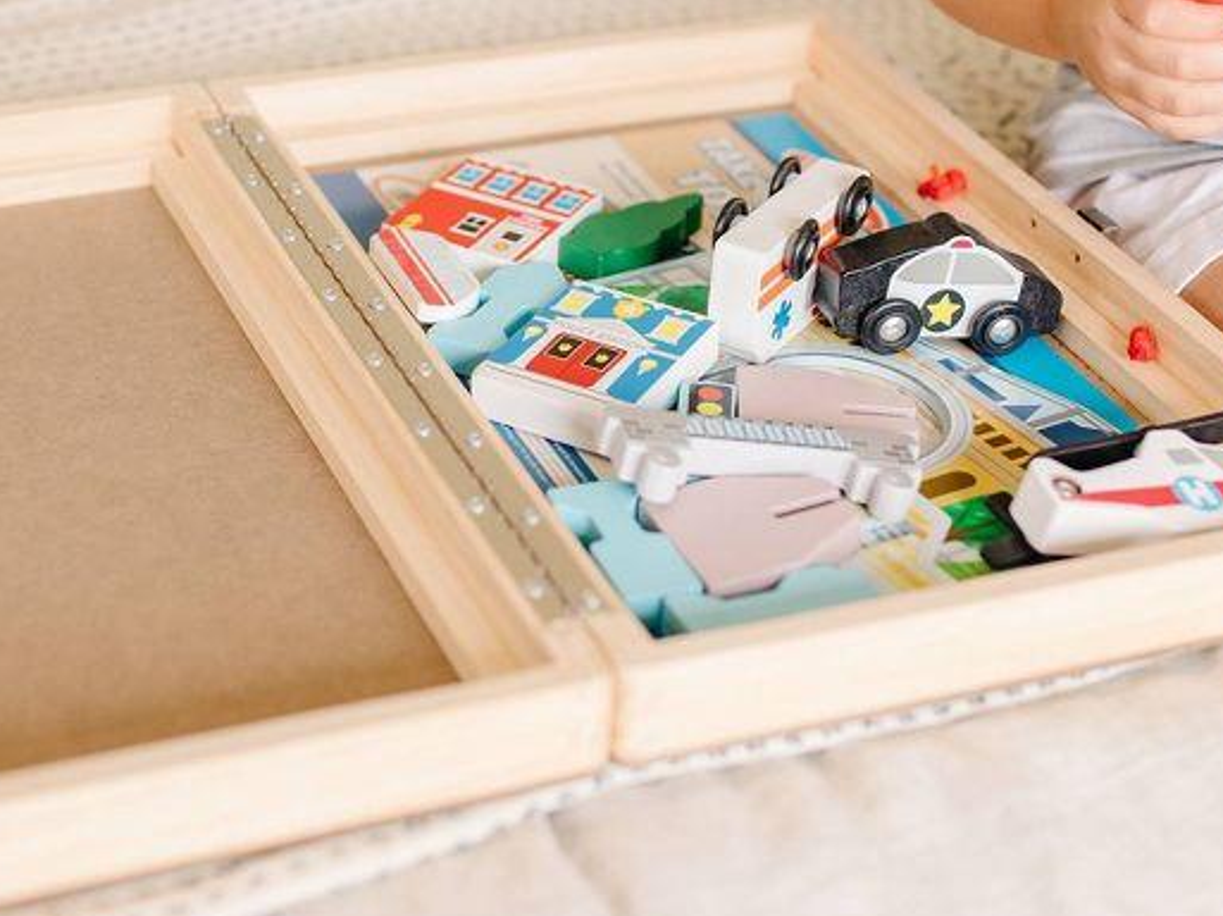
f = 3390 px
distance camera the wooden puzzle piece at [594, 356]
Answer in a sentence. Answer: The depth of the wooden puzzle piece at [594, 356] is 1.064 meters.
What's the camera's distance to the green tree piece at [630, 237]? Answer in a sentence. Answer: The green tree piece at [630, 237] is at a depth of 1.137 meters.
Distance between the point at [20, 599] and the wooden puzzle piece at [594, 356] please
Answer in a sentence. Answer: Between the point at [20, 599] and the wooden puzzle piece at [594, 356], the distance is 0.206 meters.
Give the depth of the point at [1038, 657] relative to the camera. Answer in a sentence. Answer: From the look of it, the point at [1038, 657] is 0.973 meters from the camera.
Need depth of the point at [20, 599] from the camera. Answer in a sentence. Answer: The camera sees the point at [20, 599] at a depth of 0.979 meters.
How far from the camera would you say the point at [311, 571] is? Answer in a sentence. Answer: The picture puts the point at [311, 571] at a depth of 0.996 meters.
